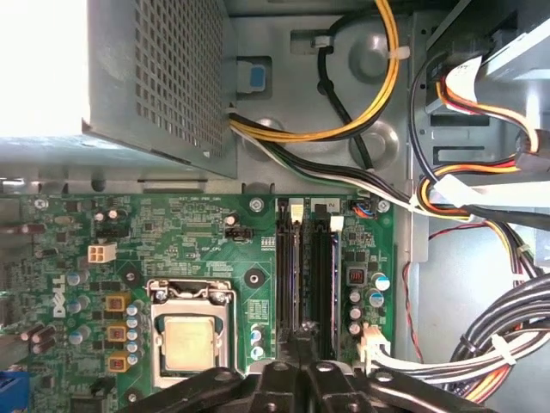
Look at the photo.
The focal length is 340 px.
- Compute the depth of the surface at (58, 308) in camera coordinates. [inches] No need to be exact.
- Roughly 8 inches from the viewpoint.
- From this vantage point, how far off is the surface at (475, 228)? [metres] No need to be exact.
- Depth: 0.20 metres.
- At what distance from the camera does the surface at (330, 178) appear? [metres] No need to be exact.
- 0.19 metres from the camera.
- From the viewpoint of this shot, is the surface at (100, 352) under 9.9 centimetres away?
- No
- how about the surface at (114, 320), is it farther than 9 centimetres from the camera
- Yes
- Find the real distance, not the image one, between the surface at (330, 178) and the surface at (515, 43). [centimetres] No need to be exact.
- 10 centimetres
